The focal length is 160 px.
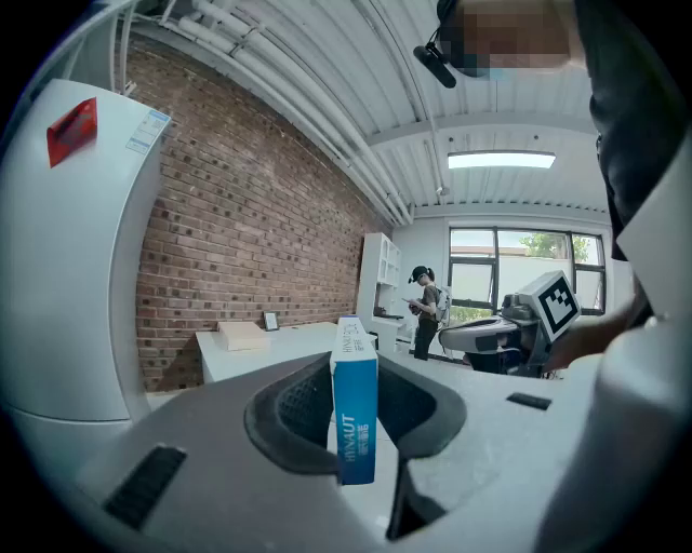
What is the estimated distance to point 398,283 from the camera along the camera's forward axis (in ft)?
10.297

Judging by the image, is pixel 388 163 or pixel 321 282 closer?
pixel 321 282

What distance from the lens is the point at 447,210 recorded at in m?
2.759

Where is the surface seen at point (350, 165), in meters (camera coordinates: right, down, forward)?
(0.015, -1.259, 1.665)

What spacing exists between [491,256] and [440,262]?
1.111m

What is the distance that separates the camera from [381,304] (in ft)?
8.964

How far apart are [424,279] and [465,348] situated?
1.864 meters

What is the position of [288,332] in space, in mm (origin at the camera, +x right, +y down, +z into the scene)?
(-467, 434, 1163)

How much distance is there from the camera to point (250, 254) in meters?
1.022

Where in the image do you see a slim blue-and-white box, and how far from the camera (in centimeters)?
[356, 408], 7.5 centimeters

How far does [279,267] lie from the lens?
123.2cm

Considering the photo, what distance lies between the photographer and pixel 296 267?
4.512 ft

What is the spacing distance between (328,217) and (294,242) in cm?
52.9

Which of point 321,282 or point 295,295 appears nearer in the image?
point 295,295

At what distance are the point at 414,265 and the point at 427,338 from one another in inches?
64.52

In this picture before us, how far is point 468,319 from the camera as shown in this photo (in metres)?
2.712

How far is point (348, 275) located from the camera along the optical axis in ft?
6.761

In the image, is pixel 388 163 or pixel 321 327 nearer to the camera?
pixel 321 327
